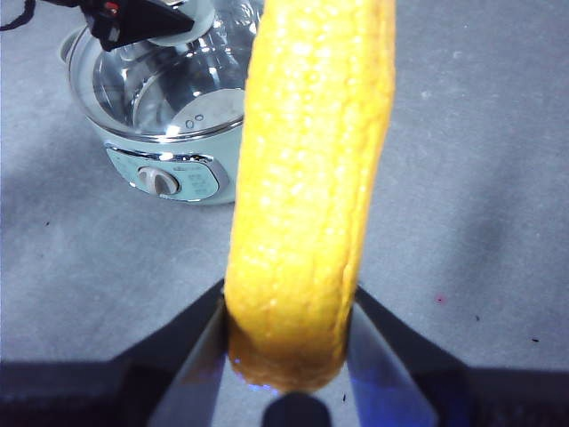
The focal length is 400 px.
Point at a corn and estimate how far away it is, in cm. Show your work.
Pixel: (307, 187)
Edge pixels: (237, 185), (370, 200)
Size in the image = sqrt((370 - 237)^2 + (200 - 185)^2) = 134 px
Real size ≈ 3.4 cm
Depth = focal length * real size / size in the image = 400 * 3.4 / 134 = 10.1 cm
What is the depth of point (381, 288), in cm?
40.8
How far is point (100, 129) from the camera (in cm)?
37.2
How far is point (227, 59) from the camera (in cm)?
48.8
